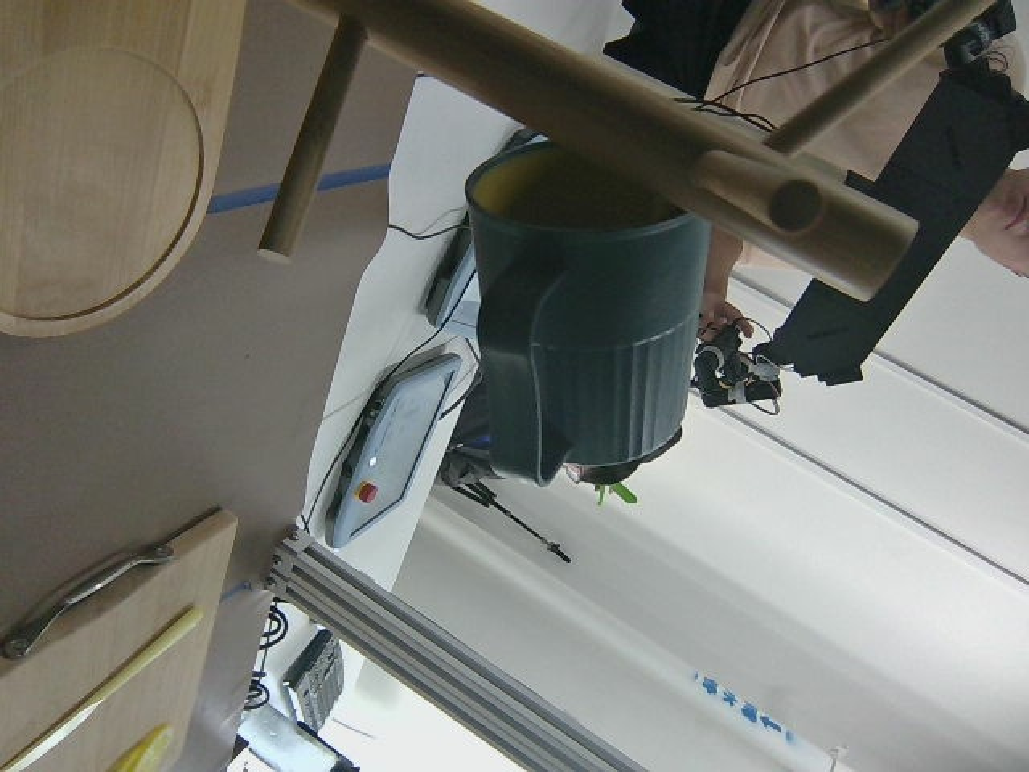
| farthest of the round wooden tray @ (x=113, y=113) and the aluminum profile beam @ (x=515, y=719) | The aluminum profile beam |
